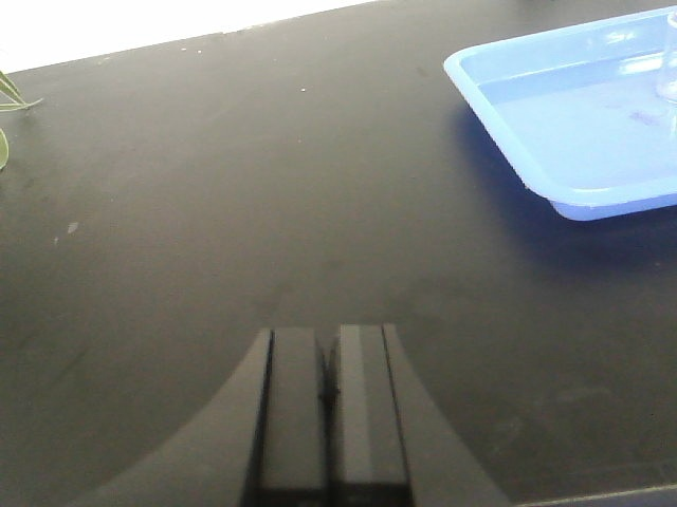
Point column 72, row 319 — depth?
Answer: roughly 32.6 centimeters
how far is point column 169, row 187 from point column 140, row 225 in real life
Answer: roughly 5.1 centimeters
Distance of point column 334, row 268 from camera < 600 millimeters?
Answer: yes
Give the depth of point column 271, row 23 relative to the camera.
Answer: roughly 77.0 centimeters
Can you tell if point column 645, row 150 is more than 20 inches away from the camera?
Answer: no
